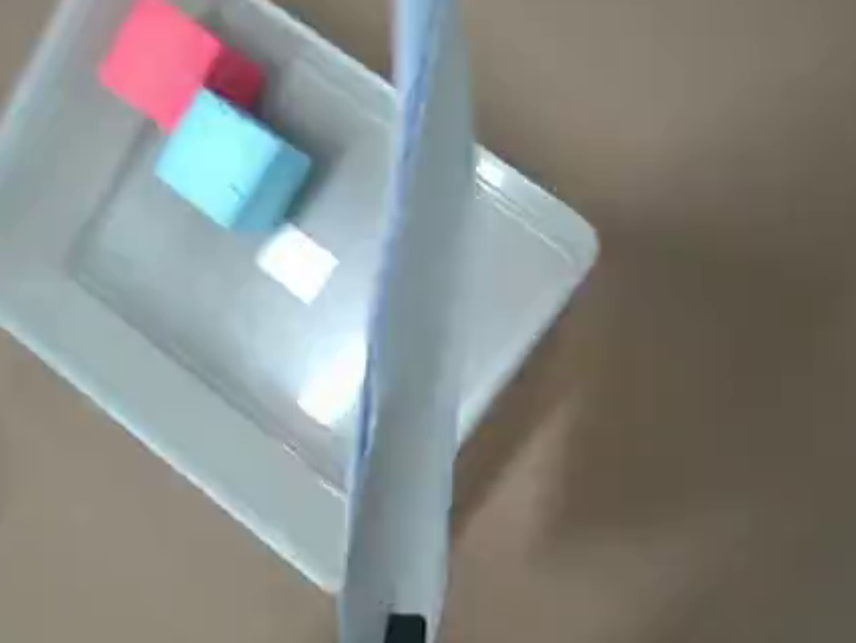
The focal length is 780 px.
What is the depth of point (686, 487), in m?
0.48
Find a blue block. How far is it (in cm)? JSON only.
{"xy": [220, 159], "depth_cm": 46.2}
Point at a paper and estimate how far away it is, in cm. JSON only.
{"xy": [408, 426], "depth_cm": 15.3}
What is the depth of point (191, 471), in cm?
44.6
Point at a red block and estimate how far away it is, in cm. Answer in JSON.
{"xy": [161, 59], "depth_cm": 46.3}
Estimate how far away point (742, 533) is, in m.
0.47
